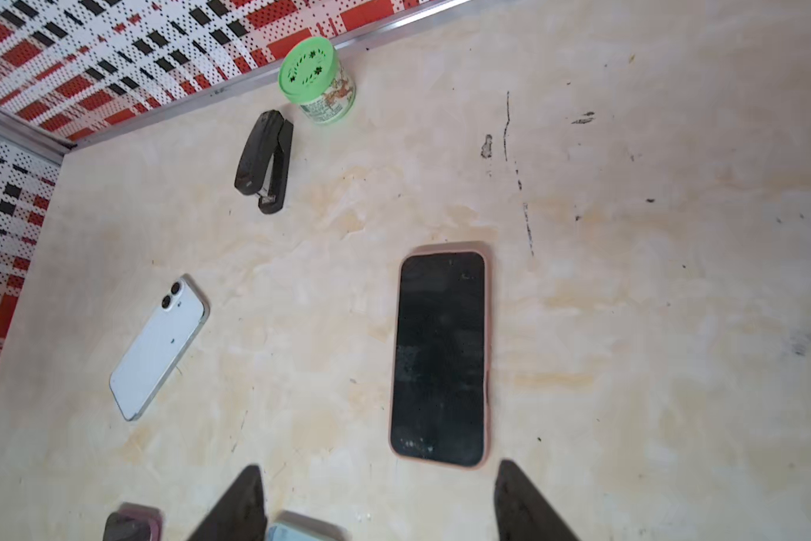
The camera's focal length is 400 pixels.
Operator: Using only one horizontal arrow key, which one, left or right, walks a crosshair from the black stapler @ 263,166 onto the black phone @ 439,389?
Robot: right
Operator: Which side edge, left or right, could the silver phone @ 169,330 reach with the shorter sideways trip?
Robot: left
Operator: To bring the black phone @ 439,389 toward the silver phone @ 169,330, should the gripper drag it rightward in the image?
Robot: no
